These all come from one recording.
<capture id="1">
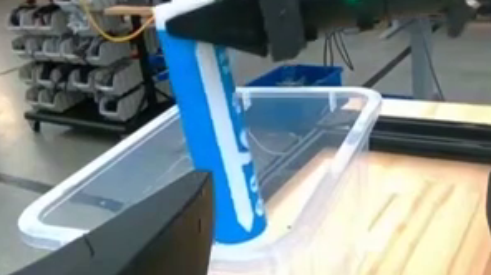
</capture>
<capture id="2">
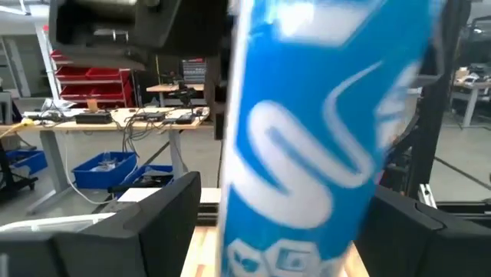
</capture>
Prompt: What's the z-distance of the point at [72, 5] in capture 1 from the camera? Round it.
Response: Maybe 2.9 m.

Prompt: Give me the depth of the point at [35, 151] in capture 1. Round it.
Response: 3.2 m, roughly.

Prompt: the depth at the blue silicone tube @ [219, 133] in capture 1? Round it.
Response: 0.4 m.

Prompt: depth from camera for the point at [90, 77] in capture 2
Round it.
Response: I'd say 4.3 m.

